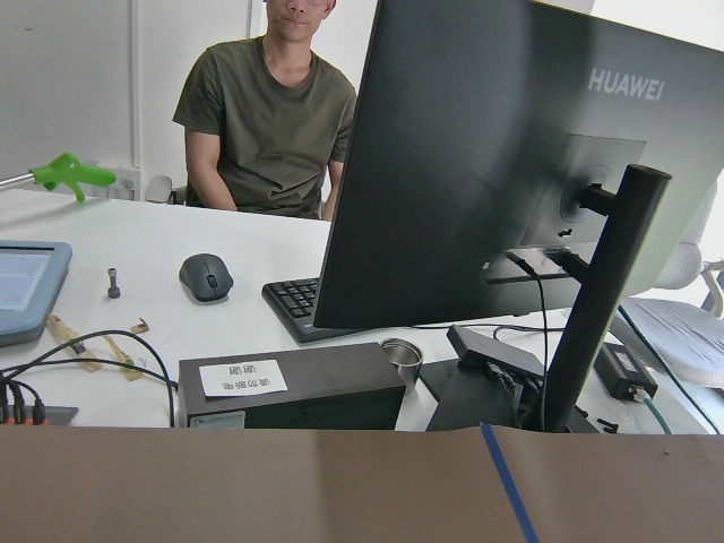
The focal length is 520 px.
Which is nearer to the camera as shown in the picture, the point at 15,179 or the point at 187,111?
the point at 15,179

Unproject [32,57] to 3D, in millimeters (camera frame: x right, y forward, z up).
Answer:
(-1212, 1904, 779)

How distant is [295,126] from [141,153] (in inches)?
40.58

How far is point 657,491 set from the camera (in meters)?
0.442

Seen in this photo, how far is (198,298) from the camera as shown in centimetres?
74.9

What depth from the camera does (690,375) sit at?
4.649ft

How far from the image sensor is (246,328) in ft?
2.346

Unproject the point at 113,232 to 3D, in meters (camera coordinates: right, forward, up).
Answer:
(-0.421, 0.883, 0.063)

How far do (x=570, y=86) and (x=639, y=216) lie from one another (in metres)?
0.134

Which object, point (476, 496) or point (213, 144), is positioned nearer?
point (476, 496)

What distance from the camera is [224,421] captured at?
49.3 cm

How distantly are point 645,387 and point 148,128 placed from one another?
200.3 centimetres

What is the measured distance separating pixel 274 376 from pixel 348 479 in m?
0.172

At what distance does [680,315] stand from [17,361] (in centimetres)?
178.9

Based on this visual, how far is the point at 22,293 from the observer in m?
0.644

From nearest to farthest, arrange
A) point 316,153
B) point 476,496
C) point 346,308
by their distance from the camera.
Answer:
point 476,496 < point 346,308 < point 316,153

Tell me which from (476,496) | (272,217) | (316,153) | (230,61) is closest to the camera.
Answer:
(476,496)

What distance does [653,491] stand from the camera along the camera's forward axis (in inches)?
17.37

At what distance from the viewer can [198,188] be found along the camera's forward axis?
1352 mm

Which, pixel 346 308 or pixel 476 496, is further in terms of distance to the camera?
pixel 346 308

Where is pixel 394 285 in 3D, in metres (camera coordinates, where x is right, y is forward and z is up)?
(0.030, 0.510, -0.015)

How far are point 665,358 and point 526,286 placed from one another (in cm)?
107.5

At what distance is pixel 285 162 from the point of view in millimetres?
1430
